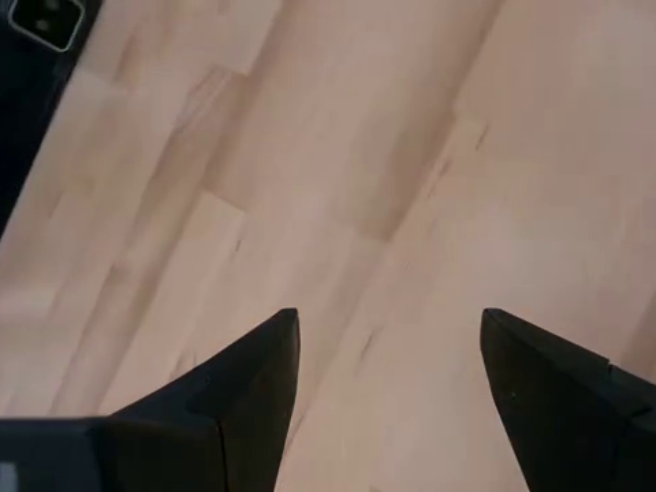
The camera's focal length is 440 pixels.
Work out how far point (156,243) is from the camera's viewpoint. Answer in cm. Round it.
Answer: Maybe 31 cm.
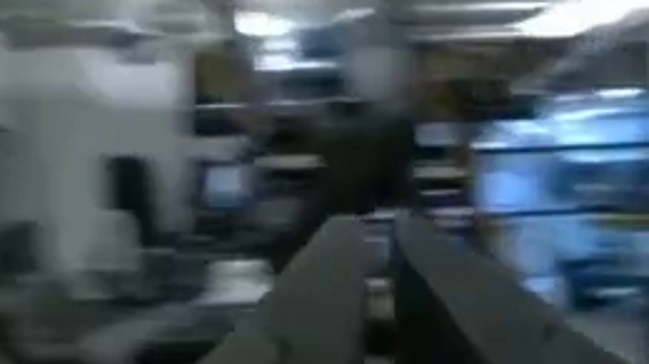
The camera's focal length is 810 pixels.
Work out how far point (111,76) is from the camera's viewpoint. Answer in cm. Round it.
Answer: Maybe 500 cm.
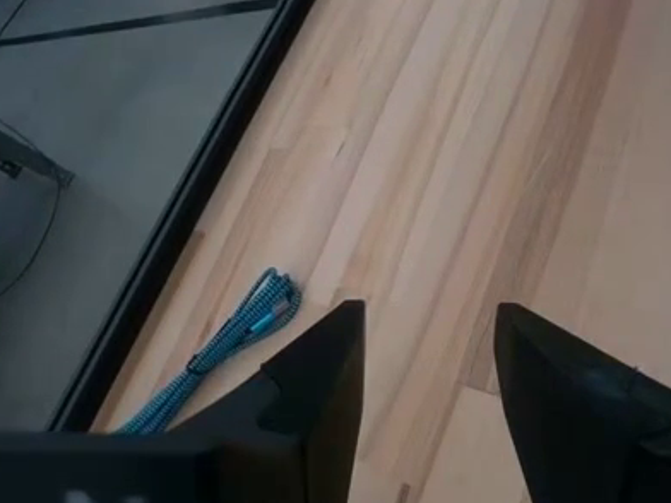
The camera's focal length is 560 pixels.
Work out how far point (55,236) is from the camera's viewpoint. Answer in cm. Round it.
Answer: Maybe 251 cm.
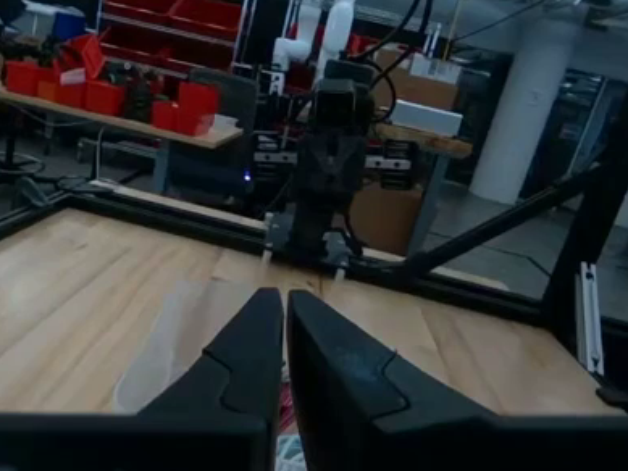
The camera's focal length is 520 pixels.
Work out how far point (159,434) is from the camera's viewpoint. Answer in cm. Round it.
Answer: Maybe 3 cm.
